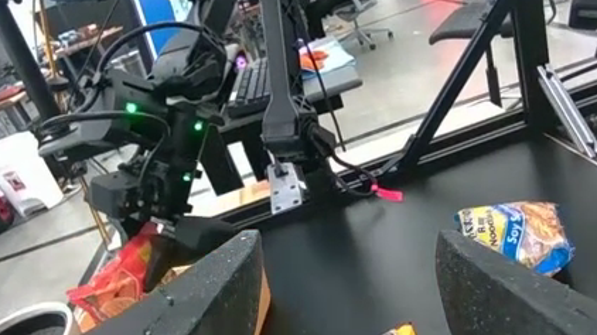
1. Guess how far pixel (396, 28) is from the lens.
4.89 m.
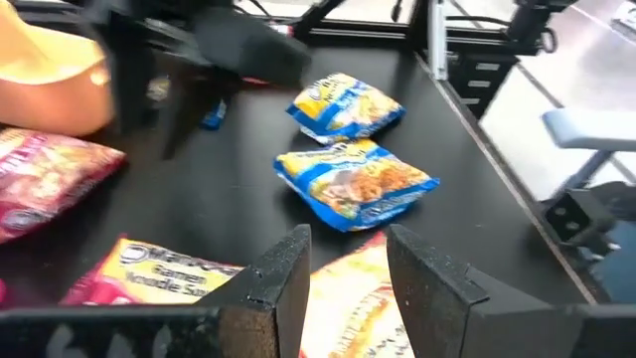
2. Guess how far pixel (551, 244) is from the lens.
0.34 m.
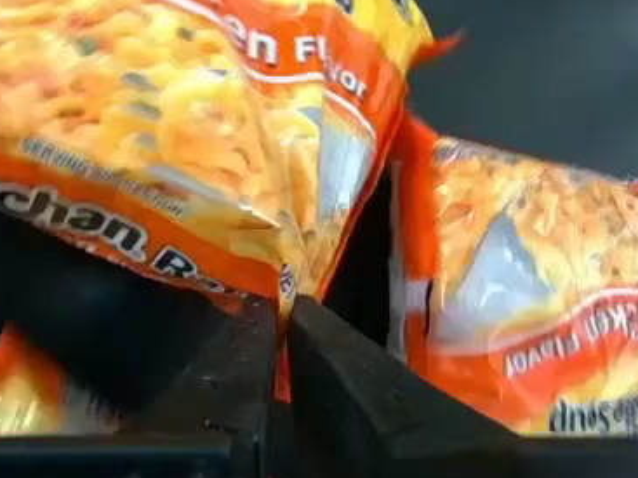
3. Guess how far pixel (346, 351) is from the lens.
0.08 m.
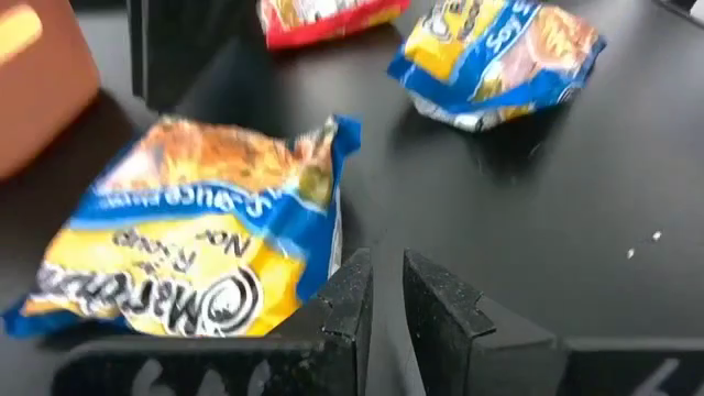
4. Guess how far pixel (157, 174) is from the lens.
0.15 m.
